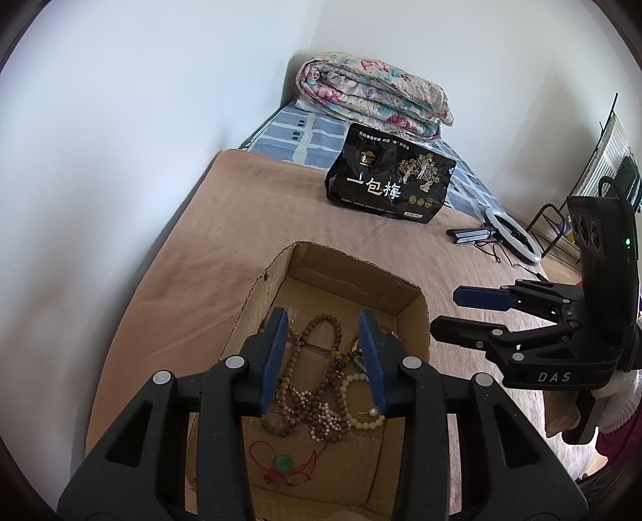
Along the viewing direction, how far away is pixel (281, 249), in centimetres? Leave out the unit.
34
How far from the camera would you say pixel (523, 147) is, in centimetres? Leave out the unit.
133
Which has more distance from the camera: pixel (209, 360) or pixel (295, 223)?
pixel (295, 223)
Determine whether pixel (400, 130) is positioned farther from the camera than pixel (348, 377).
Yes
